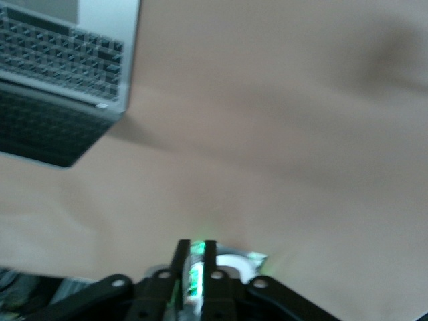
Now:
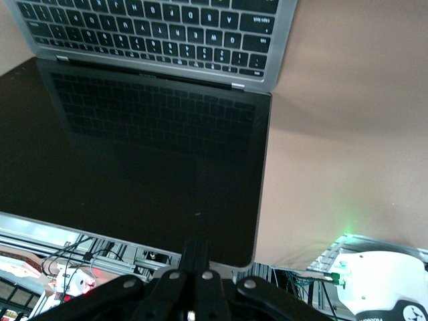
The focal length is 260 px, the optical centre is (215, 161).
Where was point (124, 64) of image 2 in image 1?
[22, 80]
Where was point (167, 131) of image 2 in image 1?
[41, 114]
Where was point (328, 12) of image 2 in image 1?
[151, 69]
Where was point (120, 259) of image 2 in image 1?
out of view
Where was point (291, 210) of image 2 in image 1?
[151, 218]
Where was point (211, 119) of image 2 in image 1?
[75, 115]
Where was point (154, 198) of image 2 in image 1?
[17, 136]
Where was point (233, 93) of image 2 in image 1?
[98, 108]
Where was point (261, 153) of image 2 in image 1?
[100, 132]
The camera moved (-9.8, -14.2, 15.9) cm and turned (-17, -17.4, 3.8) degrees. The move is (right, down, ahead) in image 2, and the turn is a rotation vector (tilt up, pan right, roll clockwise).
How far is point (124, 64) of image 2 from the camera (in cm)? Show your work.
Same point in image 1: (22, 80)
Lens distortion: small
Without the rotation = (22, 80) rotated by (17, 17.4, -3.8) degrees = (102, 17)
Shift in y = 17 - 64 = -47 px
Pixels from centre = 17 - 161 = -144 px
Depth = (focal length * move down - pixels from centre * move ahead) / shift = (260 * (-14.2) - (-144) * 15.9) / (-47) = (-3692 - (-2289.6)) / (-47) = -1402.4 / (-47) = 29.8 cm
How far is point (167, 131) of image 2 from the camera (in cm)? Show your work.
Same point in image 1: (41, 114)
Lens distortion: small
Without the rotation = (41, 114) rotated by (17, 17.4, -3.8) degrees = (124, 49)
Shift in y = 49 - 131 = -82 px
Pixels from centre = 49 - 161 = -112 px
Depth = (focal length * move down - pixels from centre * move ahead) / shift = (260 * (-14.2) - (-112) * 15.9) / (-82) = (-3692 - (-1780.8)) / (-82) = -1911.2 / (-82) = 23.3 cm
